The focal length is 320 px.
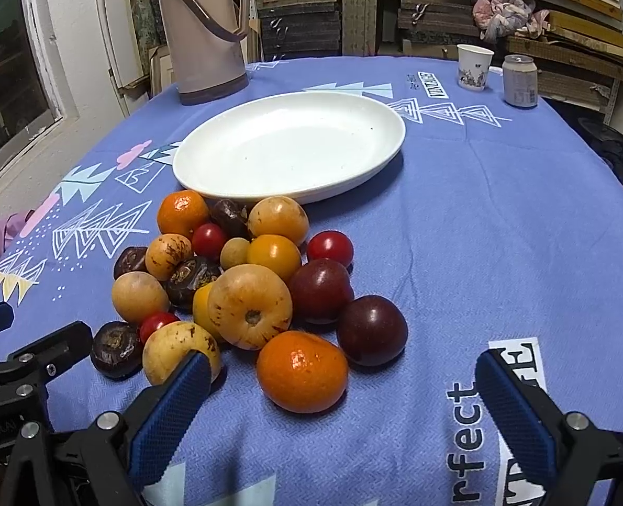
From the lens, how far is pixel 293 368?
14.4cm

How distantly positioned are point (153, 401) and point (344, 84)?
23.64 inches

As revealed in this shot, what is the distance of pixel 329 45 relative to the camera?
1327mm

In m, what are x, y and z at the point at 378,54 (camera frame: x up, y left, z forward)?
(0.953, -0.298, 1.303)

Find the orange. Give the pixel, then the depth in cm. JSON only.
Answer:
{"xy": [302, 372], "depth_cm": 14.2}

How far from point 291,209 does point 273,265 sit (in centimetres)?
4.7

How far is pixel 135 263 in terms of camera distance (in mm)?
242

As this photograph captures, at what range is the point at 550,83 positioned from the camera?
3.369 feet

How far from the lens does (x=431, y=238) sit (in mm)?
245

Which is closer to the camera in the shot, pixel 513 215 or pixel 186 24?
pixel 513 215

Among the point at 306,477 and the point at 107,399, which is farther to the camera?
the point at 107,399

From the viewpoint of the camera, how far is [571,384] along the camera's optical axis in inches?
5.43

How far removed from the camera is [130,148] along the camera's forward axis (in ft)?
1.576

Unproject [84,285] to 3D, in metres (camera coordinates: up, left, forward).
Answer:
(-0.029, 0.225, 0.258)

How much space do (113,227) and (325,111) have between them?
1.017ft

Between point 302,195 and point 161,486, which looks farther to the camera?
point 302,195

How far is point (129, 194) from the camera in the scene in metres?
0.365

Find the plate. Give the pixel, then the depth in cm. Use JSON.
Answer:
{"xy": [289, 149], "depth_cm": 36.1}

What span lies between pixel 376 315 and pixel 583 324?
16.0 cm
